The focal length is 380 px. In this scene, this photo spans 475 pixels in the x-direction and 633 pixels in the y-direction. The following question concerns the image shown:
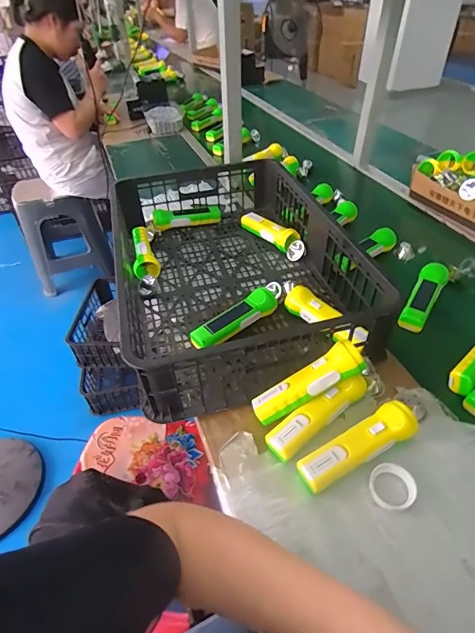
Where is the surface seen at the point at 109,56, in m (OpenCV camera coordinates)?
(-0.551, -1.124, 1.622)

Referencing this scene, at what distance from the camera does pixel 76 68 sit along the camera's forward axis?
1.446 metres

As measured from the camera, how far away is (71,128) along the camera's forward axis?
120.4 centimetres

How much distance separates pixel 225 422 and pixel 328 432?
145 mm

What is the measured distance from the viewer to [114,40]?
1556 millimetres

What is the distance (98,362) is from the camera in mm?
1263

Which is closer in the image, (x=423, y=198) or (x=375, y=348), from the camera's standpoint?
(x=375, y=348)

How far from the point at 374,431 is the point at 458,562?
5.97 inches

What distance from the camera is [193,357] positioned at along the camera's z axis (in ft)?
1.481

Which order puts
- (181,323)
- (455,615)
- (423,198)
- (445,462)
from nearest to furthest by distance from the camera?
(455,615) → (445,462) → (181,323) → (423,198)

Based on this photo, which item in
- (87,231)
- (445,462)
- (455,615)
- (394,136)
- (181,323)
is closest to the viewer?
(455,615)

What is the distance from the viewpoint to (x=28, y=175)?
57.65 inches

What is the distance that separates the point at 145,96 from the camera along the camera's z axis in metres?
1.285

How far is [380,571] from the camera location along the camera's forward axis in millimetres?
400

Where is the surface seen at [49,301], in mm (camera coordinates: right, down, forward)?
(-821, -65, 1638)

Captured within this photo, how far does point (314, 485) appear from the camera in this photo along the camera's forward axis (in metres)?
0.443

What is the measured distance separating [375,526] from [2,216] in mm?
1897

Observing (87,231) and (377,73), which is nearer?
(377,73)

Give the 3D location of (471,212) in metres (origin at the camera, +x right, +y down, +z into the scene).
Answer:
(0.502, -0.224, 0.806)

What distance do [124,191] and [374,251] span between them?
53.7cm

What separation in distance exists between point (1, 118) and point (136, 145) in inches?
18.98

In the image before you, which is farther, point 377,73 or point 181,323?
point 377,73

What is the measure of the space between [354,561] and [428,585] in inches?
2.92
